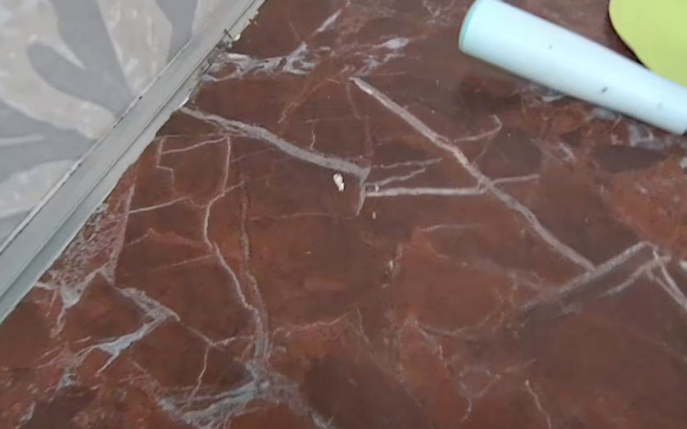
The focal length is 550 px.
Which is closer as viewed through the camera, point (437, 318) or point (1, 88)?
point (437, 318)

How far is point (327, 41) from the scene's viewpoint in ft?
0.975

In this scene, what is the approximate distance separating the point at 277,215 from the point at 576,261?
12.0 cm

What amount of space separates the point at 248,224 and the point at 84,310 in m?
0.072

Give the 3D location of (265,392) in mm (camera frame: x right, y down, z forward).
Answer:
(-27, 58, 194)

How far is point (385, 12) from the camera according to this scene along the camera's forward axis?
0.305m

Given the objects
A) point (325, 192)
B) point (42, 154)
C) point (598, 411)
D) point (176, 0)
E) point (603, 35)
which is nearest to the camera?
point (598, 411)

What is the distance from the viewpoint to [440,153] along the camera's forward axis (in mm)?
244

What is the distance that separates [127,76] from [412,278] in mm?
241

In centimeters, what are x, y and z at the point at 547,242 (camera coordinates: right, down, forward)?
(7.9, 1.0, 21.4)

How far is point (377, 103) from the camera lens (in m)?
0.266

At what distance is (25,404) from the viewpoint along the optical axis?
7.98 inches

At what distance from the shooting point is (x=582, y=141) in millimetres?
239

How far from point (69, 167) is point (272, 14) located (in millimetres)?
148

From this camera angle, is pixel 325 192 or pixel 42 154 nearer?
pixel 325 192

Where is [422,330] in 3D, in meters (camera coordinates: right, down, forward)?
(0.029, 0.039, 0.200)

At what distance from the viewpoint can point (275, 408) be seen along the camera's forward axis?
0.626 ft

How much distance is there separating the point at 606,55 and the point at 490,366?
5.31 inches

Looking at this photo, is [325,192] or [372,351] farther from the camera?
[325,192]

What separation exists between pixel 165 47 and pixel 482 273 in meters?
0.271

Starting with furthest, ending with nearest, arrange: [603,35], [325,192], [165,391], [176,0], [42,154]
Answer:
[176,0], [42,154], [603,35], [325,192], [165,391]

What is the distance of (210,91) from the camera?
28.5 centimetres

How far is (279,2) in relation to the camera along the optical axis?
1.059ft
